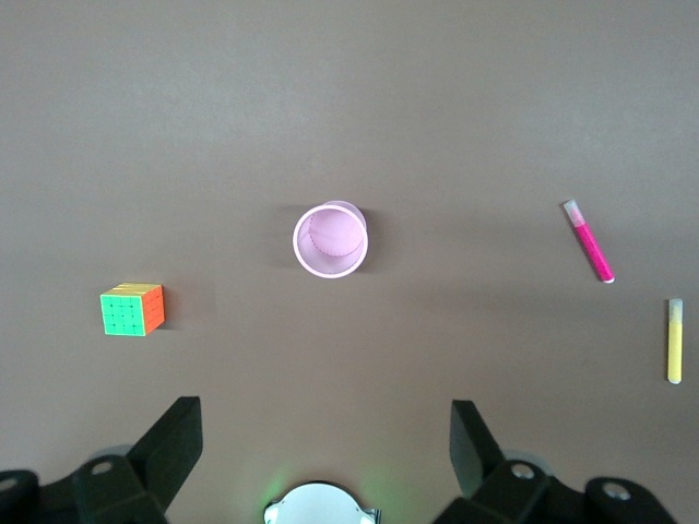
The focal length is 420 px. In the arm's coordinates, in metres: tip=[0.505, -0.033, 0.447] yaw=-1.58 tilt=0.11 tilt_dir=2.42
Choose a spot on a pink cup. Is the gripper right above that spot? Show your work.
Pink cup: pixel (331, 239)
Where the gripper would land: (368, 254)
Gap right in the picture ≈ -0.052 m
Gap up in the picture ≈ 0.024 m
Picture right, in the arm's axes = (cos(yaw), sin(yaw)) = (cos(-1.58), sin(-1.58)) = (-0.009, -1.000)
Picture up, in the arm's axes = (-sin(yaw), cos(yaw)) = (1.000, -0.009)
Move = gap right × picture right + gap up × picture up = -0.052 × (-0.009, -1.000) + 0.024 × (1.000, -0.009) = (0.024, 0.052) m
Goal = tip + move = (0.505, -0.033) + (0.024, 0.052) = (0.529, 0.019) m
Distance to move = √(0.024² + 0.052²) = 0.057 m
Lined up (within 0.02 m)? 0.057 ≥ 0.02, so no
